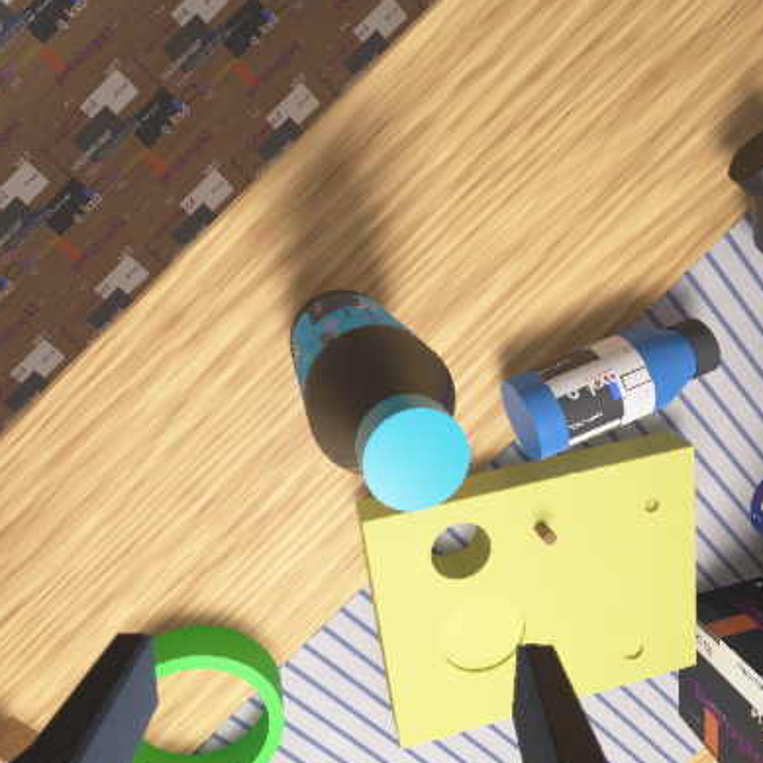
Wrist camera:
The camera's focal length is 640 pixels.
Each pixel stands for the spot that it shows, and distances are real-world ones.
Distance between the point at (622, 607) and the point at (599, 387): 14.4 cm
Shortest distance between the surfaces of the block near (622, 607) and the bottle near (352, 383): 6.2 cm
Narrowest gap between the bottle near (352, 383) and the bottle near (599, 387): 5.7 cm
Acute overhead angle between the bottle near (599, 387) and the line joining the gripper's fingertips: 21 deg
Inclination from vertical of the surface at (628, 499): 90 deg
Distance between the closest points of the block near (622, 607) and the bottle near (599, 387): 1.3 cm
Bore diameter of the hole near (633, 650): 1.3 cm
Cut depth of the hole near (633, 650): 0.3 cm
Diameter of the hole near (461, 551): 3.3 cm
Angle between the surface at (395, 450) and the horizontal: 0 deg
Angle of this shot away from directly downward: 19 deg
